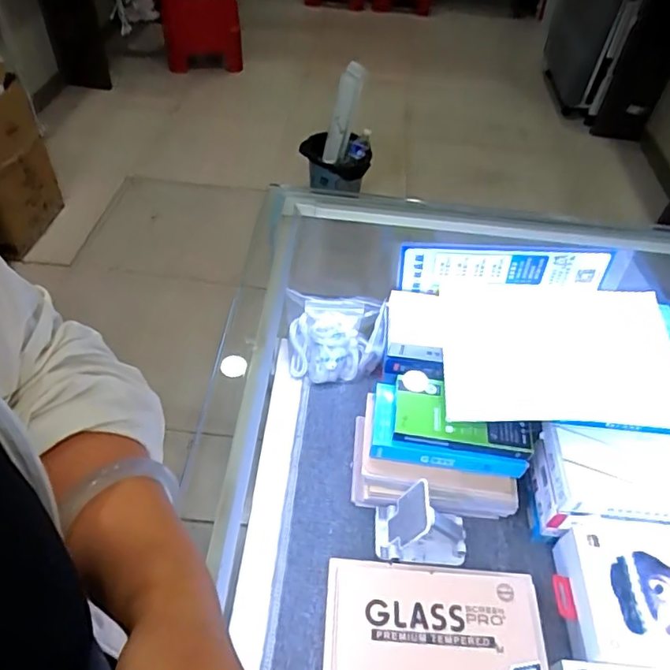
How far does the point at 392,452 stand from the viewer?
68.1cm

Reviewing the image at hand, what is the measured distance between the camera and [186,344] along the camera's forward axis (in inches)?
84.00

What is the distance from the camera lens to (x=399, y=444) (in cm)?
67.2

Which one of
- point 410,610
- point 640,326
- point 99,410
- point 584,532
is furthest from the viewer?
point 640,326

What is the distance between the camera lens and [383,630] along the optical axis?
0.541 meters

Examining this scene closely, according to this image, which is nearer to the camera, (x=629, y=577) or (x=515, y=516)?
(x=629, y=577)

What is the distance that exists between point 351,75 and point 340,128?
0.186 metres

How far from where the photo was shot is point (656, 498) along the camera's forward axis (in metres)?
0.612

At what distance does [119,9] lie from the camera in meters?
2.309

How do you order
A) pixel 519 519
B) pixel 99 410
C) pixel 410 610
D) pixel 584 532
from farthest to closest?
pixel 519 519 > pixel 584 532 > pixel 410 610 > pixel 99 410

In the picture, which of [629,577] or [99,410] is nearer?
[99,410]

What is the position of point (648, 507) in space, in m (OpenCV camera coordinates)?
(0.349, 0.192, 0.610)

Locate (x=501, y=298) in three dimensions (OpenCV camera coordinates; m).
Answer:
(0.241, -0.053, 0.792)

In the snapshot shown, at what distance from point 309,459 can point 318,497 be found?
57 millimetres

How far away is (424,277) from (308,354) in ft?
0.680

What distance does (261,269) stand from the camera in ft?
6.047

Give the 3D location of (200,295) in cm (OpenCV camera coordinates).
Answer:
(-50.0, -14.8, 203.9)

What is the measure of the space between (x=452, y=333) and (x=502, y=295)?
103 millimetres

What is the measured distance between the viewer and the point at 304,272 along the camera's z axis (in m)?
0.866

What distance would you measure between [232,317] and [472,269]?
1404 mm

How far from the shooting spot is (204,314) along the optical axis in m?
2.059

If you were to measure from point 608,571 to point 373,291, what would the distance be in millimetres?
462
